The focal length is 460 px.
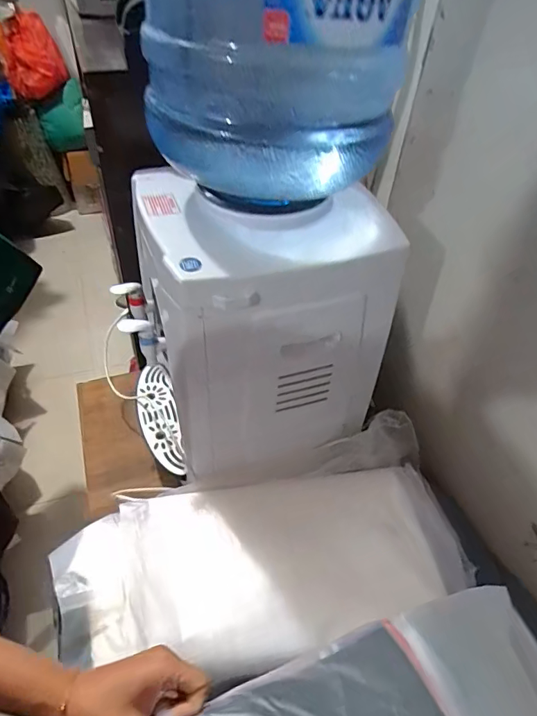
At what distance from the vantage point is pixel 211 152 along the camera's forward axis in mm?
459

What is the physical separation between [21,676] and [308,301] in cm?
42.0

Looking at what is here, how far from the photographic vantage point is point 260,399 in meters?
0.586

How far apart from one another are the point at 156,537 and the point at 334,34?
1.889 ft

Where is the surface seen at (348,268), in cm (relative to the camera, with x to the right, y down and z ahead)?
(8.8, -9.8, 51.0)

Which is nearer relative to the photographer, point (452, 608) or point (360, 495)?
point (452, 608)

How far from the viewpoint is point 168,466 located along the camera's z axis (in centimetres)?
71.3

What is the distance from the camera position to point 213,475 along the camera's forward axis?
2.160ft

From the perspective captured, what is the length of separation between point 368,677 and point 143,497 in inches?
15.26

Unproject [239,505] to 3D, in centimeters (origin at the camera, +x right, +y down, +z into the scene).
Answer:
(-4.1, 20.7, 64.0)

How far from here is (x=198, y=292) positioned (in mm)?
462

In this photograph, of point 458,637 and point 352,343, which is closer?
point 458,637

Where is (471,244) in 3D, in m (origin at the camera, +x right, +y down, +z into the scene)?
(0.271, -0.151, 0.627)

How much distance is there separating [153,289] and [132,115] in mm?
261

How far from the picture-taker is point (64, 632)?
0.540 m

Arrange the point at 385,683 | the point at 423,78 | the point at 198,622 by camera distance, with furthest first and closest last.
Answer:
the point at 423,78
the point at 198,622
the point at 385,683

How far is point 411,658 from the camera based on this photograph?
0.392 meters

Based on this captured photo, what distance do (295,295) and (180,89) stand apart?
23.0cm

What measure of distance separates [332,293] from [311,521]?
314 millimetres

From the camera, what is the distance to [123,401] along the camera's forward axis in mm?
888

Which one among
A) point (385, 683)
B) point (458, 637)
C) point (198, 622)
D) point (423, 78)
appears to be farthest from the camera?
point (423, 78)

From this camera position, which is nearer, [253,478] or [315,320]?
[315,320]

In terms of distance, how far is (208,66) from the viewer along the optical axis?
1.303 feet
